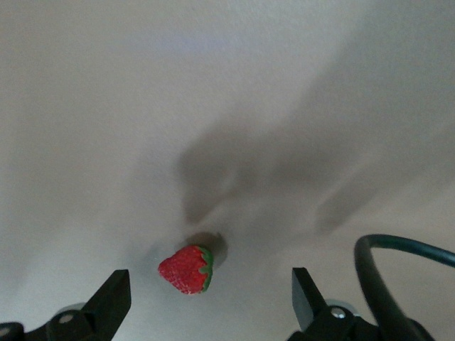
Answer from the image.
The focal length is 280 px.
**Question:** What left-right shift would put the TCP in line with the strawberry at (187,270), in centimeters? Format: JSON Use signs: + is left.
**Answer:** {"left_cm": 1.7}

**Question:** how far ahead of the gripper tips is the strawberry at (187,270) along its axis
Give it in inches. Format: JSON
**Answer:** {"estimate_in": 0.6}

